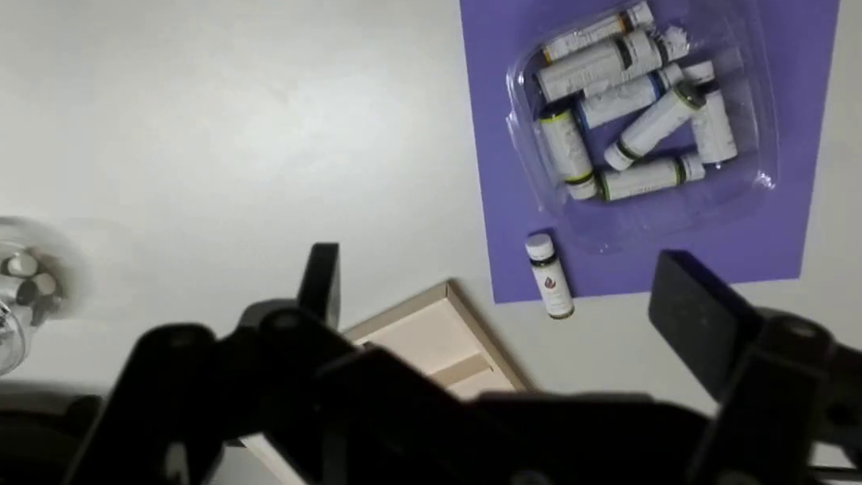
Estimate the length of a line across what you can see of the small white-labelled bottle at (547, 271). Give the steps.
Real size ~ 8.1 cm
Opposite edges: (535, 234), (563, 318)
Size in the image = sqrt((563 - 535)**2 + (318 - 234)**2) = 89 px
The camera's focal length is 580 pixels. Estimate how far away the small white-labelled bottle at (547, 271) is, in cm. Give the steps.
Depth = focal length * real size / size in the image = 580 * 8.1 / 89 = 52.8 cm
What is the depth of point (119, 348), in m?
0.61
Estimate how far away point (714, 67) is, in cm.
42.3
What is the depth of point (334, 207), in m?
0.52
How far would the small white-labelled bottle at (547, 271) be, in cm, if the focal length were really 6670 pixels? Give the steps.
Depth = focal length * real size / size in the image = 6670 * 8.1 / 89 = 607.0 cm
